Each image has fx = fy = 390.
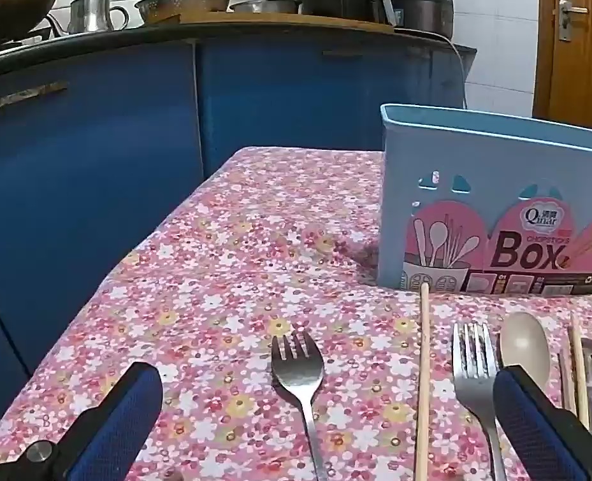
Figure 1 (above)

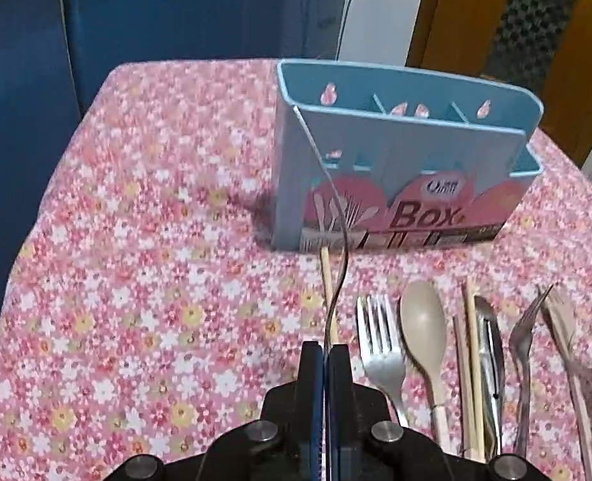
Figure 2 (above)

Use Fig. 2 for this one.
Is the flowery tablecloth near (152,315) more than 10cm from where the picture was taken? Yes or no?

yes

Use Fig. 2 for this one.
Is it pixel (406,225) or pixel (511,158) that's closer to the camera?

pixel (511,158)

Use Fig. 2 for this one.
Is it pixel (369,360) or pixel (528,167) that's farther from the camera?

pixel (528,167)

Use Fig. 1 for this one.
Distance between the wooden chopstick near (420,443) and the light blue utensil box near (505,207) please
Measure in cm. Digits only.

14.3

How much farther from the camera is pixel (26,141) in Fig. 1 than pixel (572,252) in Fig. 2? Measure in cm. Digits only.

10.0

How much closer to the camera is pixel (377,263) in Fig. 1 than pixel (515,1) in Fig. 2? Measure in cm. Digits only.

80.0

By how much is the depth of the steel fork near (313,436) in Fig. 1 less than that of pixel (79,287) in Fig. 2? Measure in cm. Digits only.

7.6

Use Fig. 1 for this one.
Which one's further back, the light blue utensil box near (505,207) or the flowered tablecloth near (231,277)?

flowered tablecloth

